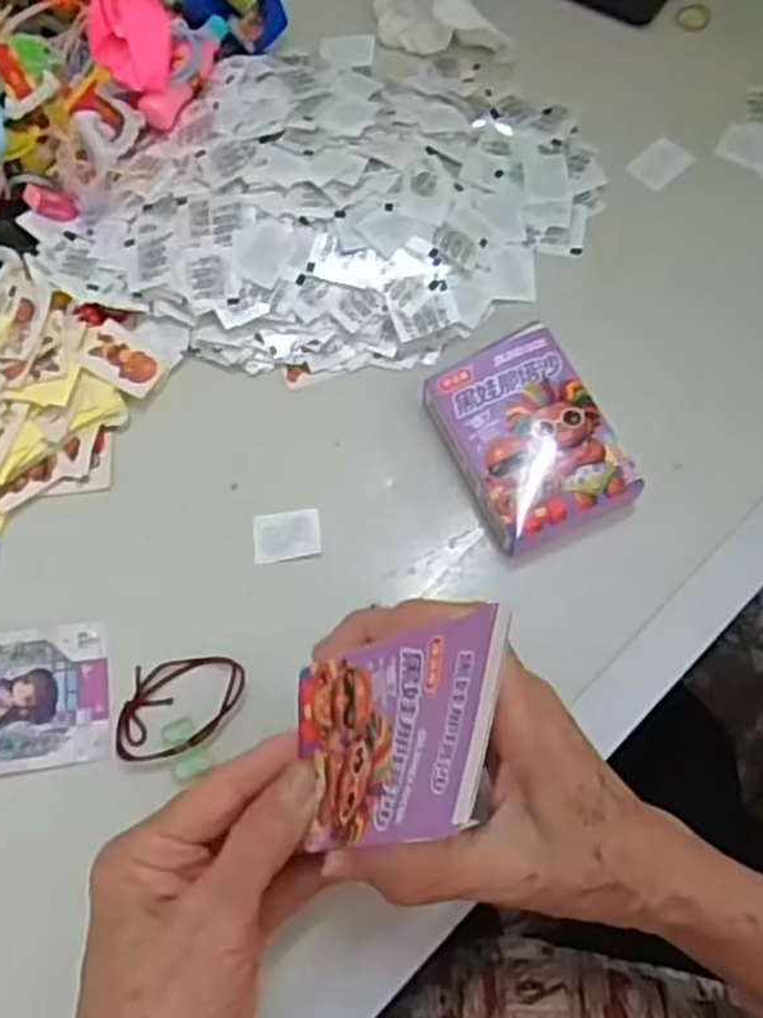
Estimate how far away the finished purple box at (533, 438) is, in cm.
39.6
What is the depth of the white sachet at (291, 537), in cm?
39.7
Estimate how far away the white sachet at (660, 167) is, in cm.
46.0
